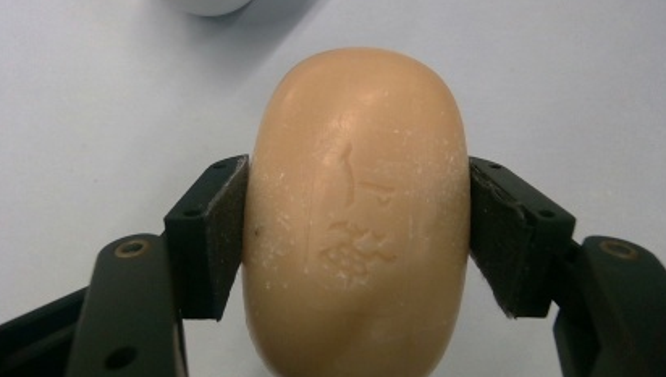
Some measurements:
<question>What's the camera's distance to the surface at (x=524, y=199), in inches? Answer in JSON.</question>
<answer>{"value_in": 3.0}</answer>
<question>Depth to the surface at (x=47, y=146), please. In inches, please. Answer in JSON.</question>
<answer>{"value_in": 7.7}</answer>
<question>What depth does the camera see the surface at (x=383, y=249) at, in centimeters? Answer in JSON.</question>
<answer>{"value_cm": 7.5}</answer>
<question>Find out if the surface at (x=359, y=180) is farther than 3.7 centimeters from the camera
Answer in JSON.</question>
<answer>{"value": true}</answer>
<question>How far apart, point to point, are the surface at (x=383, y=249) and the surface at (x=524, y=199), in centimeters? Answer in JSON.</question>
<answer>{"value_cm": 3.2}</answer>
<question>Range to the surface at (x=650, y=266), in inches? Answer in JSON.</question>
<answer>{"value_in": 2.5}</answer>
